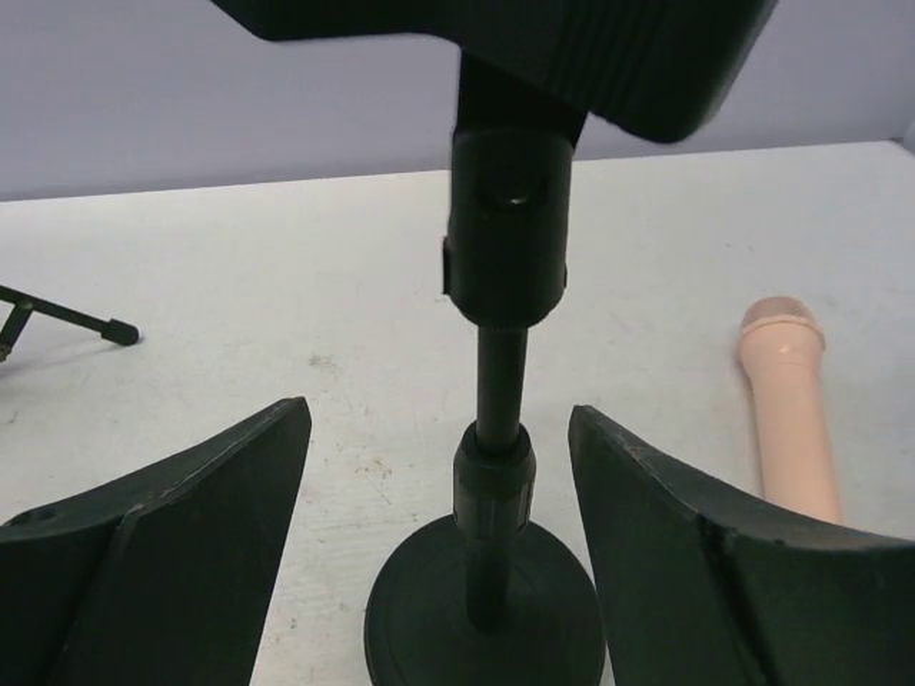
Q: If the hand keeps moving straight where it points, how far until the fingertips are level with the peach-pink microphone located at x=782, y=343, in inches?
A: around 5.4 in
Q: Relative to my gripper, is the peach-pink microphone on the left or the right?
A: right
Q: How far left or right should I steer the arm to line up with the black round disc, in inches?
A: 0.4 in left
